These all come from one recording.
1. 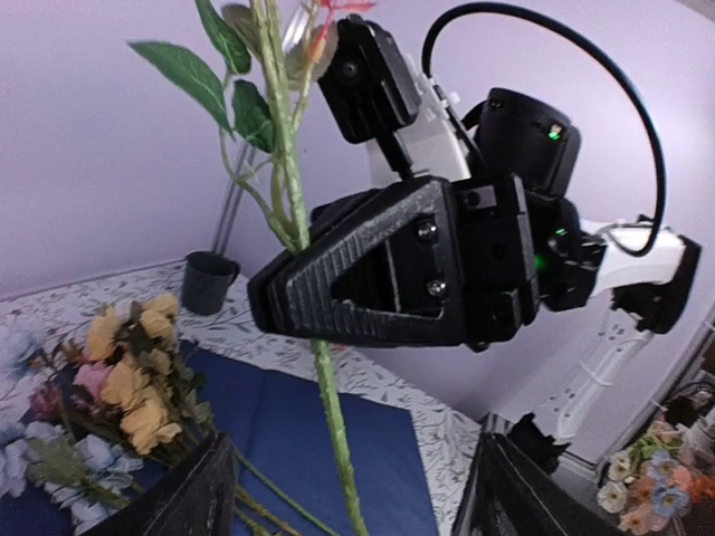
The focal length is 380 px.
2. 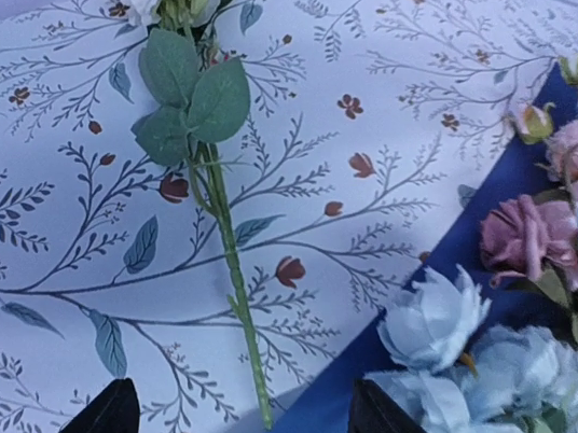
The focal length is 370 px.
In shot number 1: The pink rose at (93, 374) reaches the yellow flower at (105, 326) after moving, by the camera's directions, 0.0 centimeters to the right, 5.1 centimeters up and 3.3 centimeters forward.
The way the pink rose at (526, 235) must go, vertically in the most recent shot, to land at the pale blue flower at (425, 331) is down.
